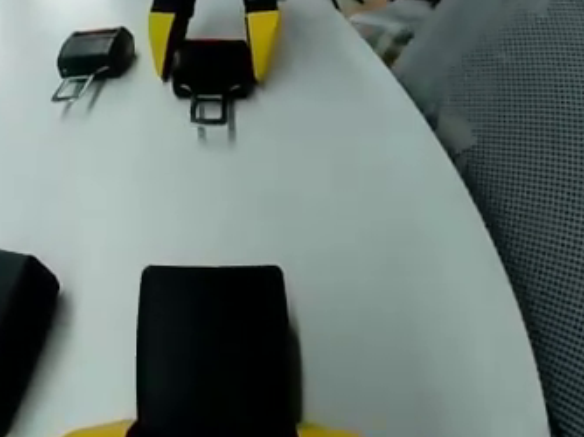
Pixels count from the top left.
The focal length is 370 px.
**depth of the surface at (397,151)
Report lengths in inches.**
8.7

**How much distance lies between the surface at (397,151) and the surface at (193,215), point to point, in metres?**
0.130

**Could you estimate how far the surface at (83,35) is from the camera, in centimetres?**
21.4

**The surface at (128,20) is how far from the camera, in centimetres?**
28.8

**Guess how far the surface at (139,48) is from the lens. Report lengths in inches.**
10.0

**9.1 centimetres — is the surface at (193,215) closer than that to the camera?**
No

